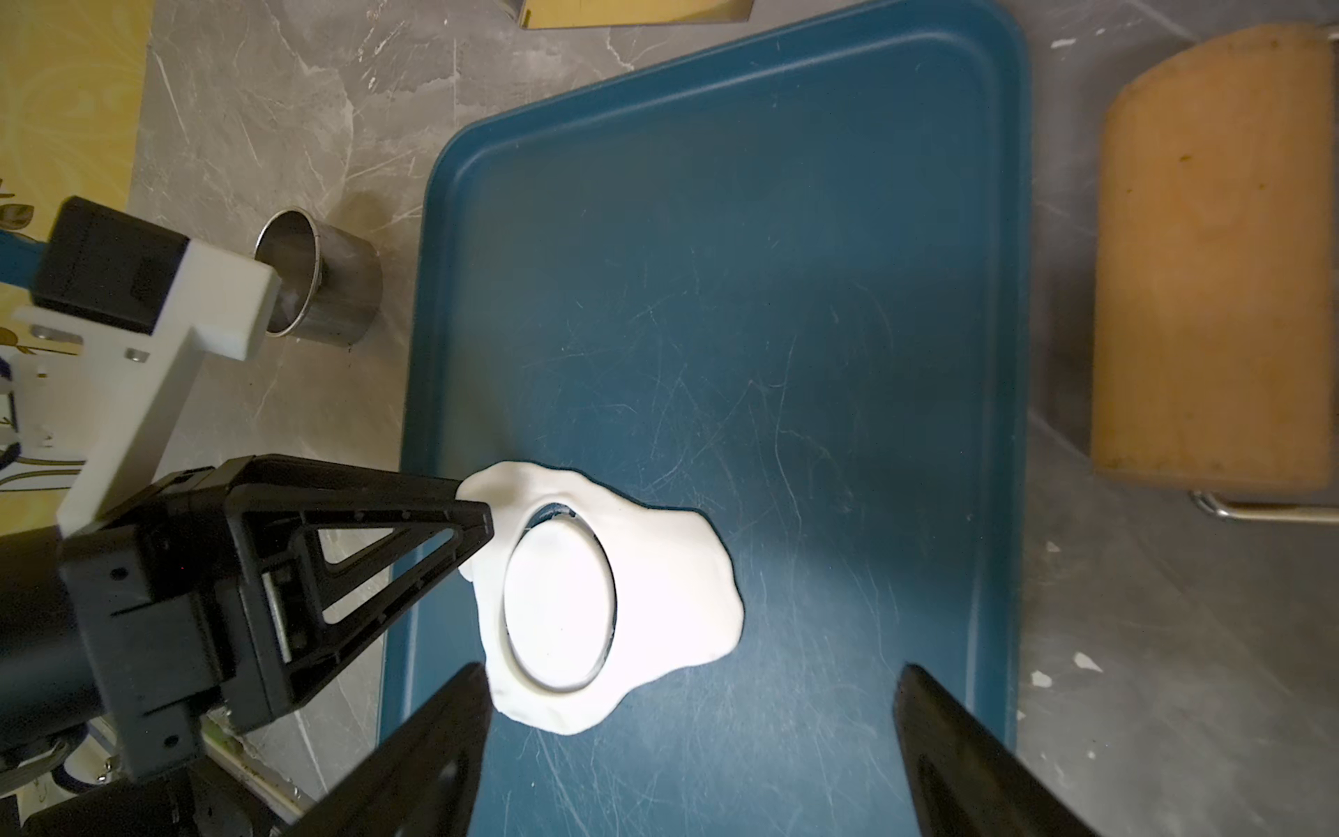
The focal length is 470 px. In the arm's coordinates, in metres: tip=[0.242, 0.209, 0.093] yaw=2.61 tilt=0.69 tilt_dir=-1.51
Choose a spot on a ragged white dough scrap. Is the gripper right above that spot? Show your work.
Ragged white dough scrap: at (676, 597)
Spot straight below the gripper: (782, 594)
Gap right in the image ≈ -0.041 m
Gap up in the image ≈ -0.005 m
Image right, in the arm's axes = (cos(yaw), sin(yaw)) = (cos(2.61), sin(2.61)) = (-0.862, 0.507)
Image up, in the arm's axes = (-sin(yaw), cos(yaw)) = (-0.507, -0.862)
Move = gap right · image right + gap up · image up = -0.041 · (-0.862, 0.507) + (-0.005) · (-0.507, -0.862) = (0.038, -0.016) m
New position = tip + move = (0.242, 0.209) + (0.038, -0.016) = (0.280, 0.193) m
Distance to move = √(0.038² + (-0.016)²) = 0.041 m
Lined up (within 0.02 m)? 0.041 ≥ 0.02, so no
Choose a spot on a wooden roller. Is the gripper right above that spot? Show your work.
Wooden roller: at (1215, 201)
Spot straight below the gripper: (782, 594)
Gap right in the image ≈ 0.106 m
Gap up in the image ≈ 0.098 m
Image right, in the arm's axes = (cos(yaw), sin(yaw)) = (cos(2.61), sin(2.61)) = (-0.862, 0.507)
Image up, in the arm's axes = (-sin(yaw), cos(yaw)) = (-0.507, -0.862)
Move = gap right · image right + gap up · image up = 0.106 · (-0.862, 0.507) + 0.098 · (-0.507, -0.862) = (-0.141, -0.031) m
New position = tip + move = (0.242, 0.209) + (-0.141, -0.031) = (0.101, 0.178) m
Distance to move = √((-0.141)² + (-0.031)²) = 0.144 m
Lined up (within 0.02 m)? 0.144 ≥ 0.02, so no
